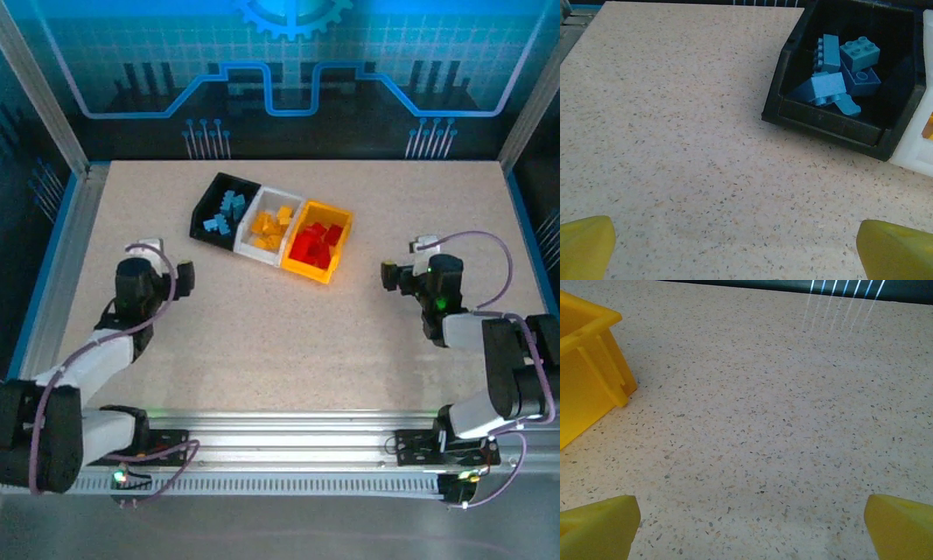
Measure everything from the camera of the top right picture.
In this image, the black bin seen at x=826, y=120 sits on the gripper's right.
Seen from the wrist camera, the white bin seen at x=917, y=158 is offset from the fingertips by 15 cm right.
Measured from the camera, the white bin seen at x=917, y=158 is 20 cm away.
